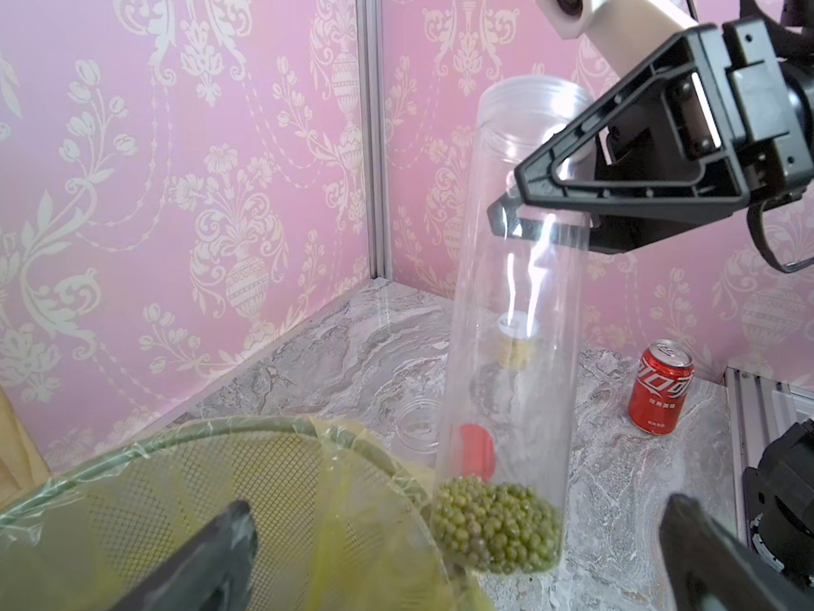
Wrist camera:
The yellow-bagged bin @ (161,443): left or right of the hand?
left
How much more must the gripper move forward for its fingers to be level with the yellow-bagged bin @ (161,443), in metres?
around 0.102 m
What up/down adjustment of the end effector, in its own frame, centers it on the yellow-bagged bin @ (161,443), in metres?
down 0.088 m
